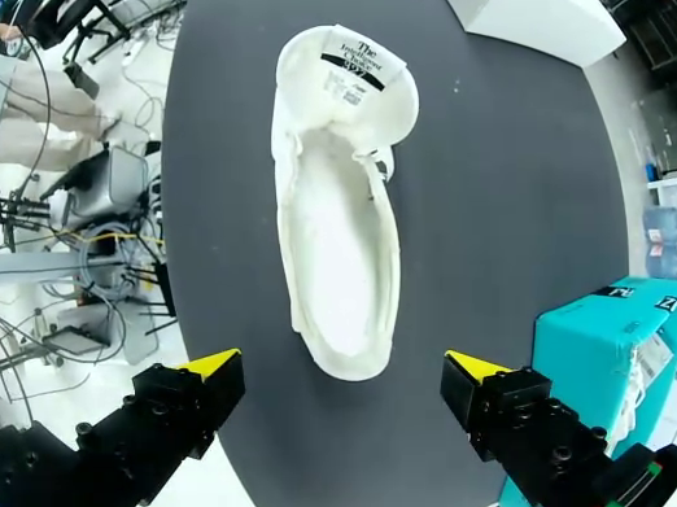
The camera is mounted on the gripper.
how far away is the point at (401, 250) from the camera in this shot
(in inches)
The camera is 10.3 inches from the point at (401, 250).
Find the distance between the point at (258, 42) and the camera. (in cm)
About 25.1 centimetres from the camera.
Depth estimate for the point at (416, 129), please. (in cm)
It's about 26.1 centimetres away.
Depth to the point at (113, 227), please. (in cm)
Its depth is about 76.5 centimetres.
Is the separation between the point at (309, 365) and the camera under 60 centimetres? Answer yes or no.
yes
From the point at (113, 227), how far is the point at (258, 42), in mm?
Just about 914 millimetres.
